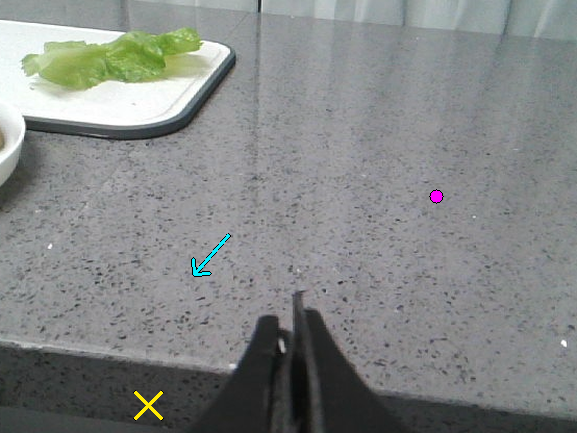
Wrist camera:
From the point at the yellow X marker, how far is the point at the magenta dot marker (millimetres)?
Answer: 197
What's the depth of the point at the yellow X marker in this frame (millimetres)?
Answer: 194
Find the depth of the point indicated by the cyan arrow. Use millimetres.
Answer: 228
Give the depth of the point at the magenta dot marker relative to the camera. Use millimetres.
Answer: 305
